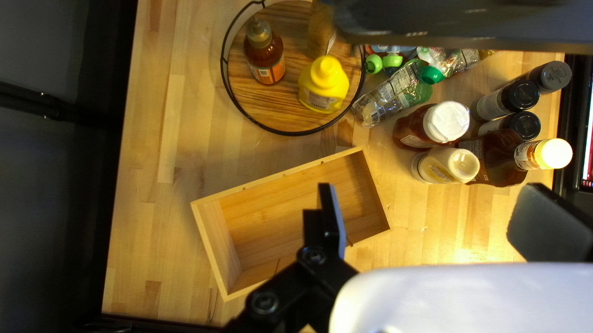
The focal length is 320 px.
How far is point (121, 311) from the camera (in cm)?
57.5
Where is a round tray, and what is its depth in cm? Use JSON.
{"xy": [268, 103], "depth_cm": 55.2}
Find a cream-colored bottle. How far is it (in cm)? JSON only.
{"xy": [445, 166], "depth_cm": 44.0}
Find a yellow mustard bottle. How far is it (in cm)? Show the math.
Location: (324, 83)
Opposite edges: (300, 73), (346, 93)
Size in the image = sqrt((346 - 300)^2 + (93 - 73)^2) = 50 px
True size ≈ 6.8 cm
Distance = focal length * true size / size in the image = 320 * 6.8 / 50 = 43.5 cm
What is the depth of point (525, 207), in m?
0.142
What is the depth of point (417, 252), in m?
0.566
